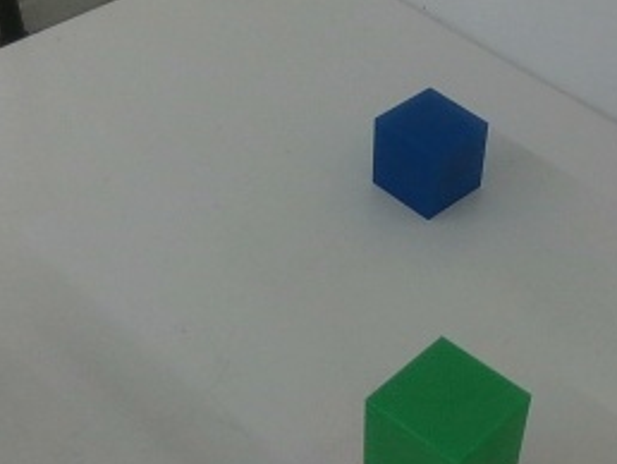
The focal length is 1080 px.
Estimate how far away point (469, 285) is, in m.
0.636
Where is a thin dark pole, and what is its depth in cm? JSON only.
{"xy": [10, 8], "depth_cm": 81.7}
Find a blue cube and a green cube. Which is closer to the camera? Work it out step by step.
Blue cube: pixel (431, 132), depth ≈ 64.3 cm
Green cube: pixel (446, 414), depth ≈ 43.9 cm
Comparison: 43.9 < 64.3
Closer: green cube
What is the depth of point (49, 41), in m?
0.777
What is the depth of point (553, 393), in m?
0.586
